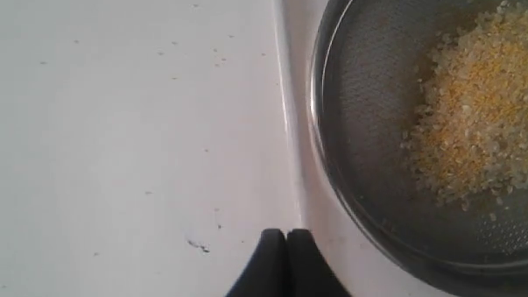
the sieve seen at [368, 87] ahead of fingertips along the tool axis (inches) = 5.9
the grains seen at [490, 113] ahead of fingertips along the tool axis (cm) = 12.9
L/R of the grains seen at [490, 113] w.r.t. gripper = right
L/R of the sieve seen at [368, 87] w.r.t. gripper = right
